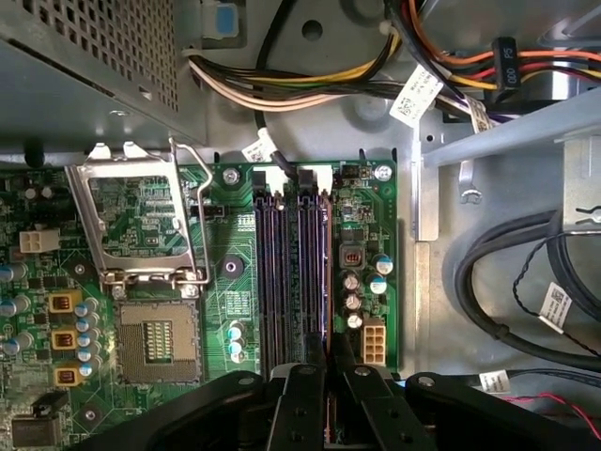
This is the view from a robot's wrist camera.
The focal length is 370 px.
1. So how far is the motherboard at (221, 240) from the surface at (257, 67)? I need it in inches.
3.3
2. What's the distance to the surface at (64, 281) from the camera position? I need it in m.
0.182
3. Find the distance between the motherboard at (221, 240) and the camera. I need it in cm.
17.9
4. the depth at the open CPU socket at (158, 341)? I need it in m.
0.183
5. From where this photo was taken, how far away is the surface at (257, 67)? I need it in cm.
17.8
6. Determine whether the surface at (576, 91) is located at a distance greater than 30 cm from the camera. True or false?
False
